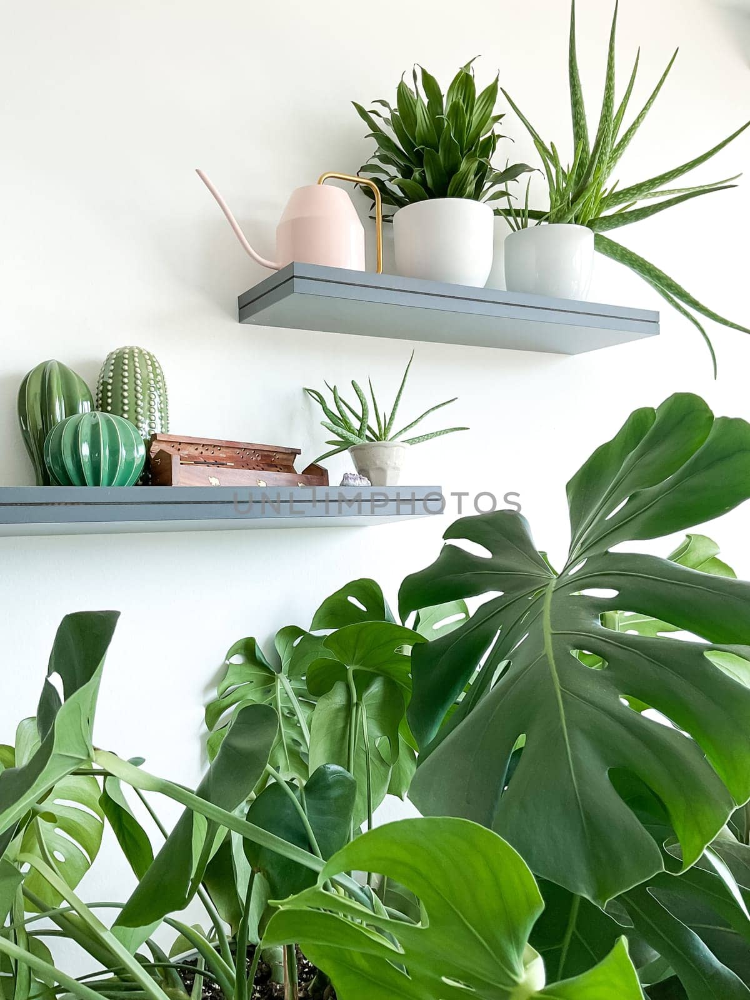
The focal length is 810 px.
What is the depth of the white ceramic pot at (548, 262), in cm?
125.4
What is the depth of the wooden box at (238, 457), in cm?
104.6
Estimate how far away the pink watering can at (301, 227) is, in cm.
108.6
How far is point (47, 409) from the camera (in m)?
0.956
